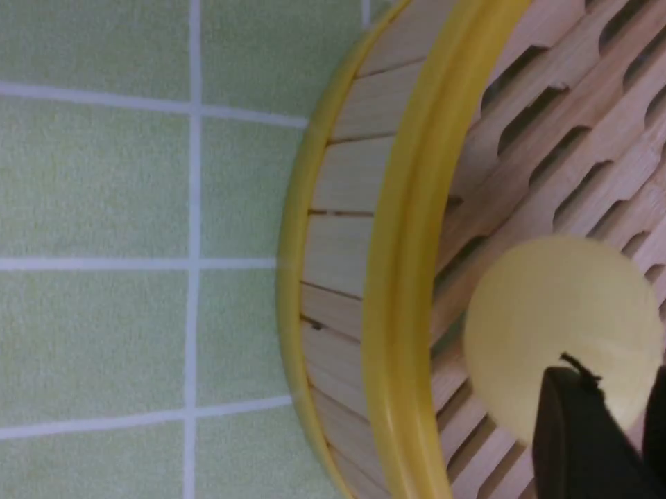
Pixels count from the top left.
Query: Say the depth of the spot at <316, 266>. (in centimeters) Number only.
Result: 16
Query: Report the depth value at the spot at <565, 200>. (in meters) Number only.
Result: 0.19
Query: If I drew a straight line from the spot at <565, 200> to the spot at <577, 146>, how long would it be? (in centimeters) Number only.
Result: 2
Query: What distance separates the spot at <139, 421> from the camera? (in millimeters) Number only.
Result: 165
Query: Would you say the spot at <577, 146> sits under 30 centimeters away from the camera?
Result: Yes.
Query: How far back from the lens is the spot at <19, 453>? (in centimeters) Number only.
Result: 15
